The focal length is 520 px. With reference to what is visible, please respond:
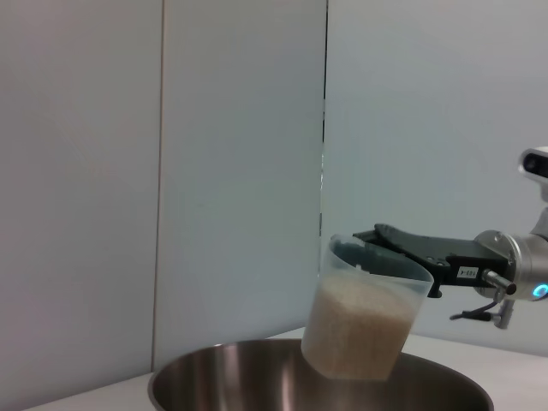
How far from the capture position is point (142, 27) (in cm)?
61.6

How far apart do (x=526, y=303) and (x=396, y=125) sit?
0.337 metres

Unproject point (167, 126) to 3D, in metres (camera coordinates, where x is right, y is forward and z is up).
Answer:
(-0.126, 0.652, 0.102)

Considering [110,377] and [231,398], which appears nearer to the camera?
[231,398]

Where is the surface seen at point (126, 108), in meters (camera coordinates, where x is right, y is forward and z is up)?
(-0.163, 0.601, 0.114)

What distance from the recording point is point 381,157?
0.886m

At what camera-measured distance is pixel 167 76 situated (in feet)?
2.129

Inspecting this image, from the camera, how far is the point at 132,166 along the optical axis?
24.05 inches

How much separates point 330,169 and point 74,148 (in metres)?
0.501

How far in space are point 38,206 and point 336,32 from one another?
0.625m

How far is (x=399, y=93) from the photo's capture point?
869 millimetres

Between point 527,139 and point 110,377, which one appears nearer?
point 110,377

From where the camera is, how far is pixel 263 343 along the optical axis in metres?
0.435

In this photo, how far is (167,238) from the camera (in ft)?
2.158

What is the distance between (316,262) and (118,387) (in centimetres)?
45.3

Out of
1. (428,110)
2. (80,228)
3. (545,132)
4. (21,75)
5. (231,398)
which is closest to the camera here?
(231,398)

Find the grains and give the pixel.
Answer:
[355,329]

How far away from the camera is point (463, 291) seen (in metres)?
0.811
